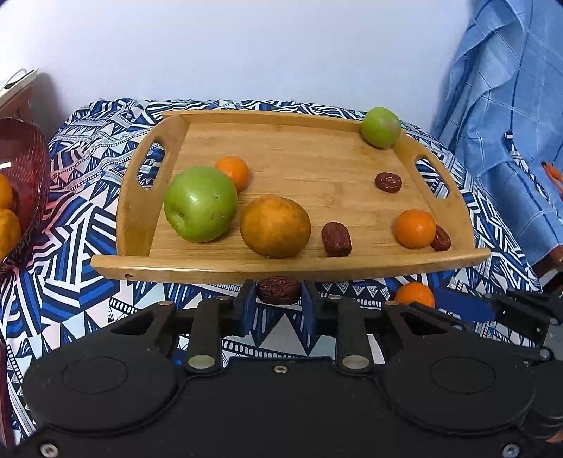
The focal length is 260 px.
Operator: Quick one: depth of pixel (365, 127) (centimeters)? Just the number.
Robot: 33.6
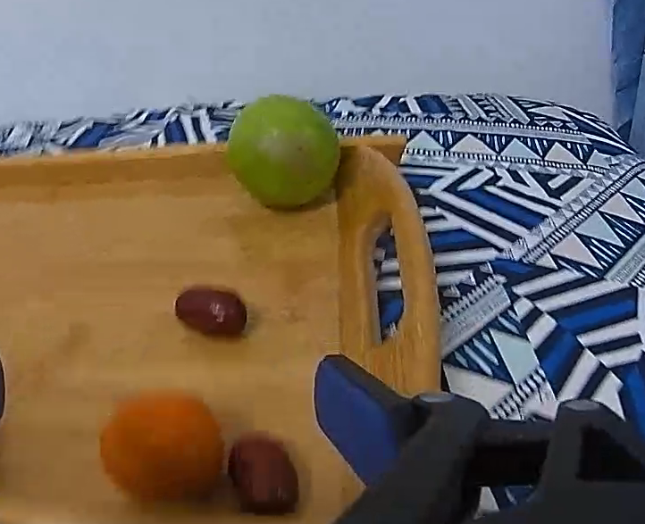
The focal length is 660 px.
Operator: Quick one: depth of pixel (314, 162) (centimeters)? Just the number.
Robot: 33.1
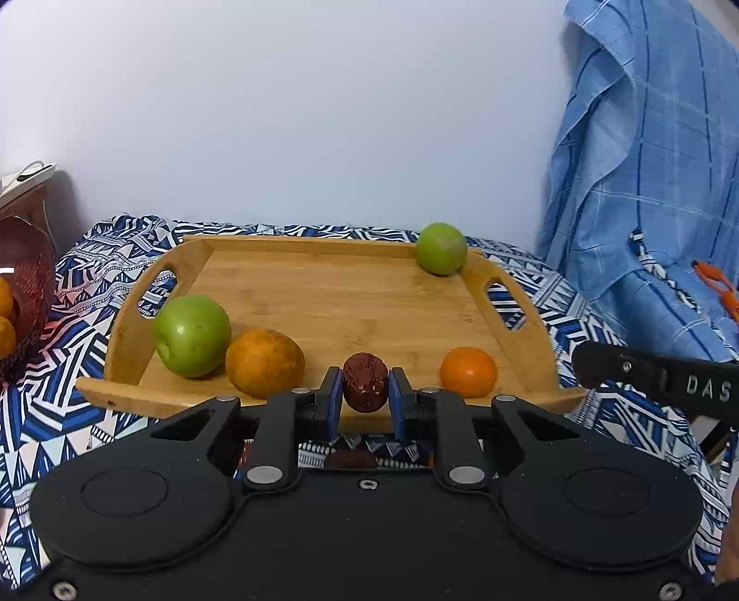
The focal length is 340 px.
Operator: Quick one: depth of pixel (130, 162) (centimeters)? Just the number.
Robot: 46.2
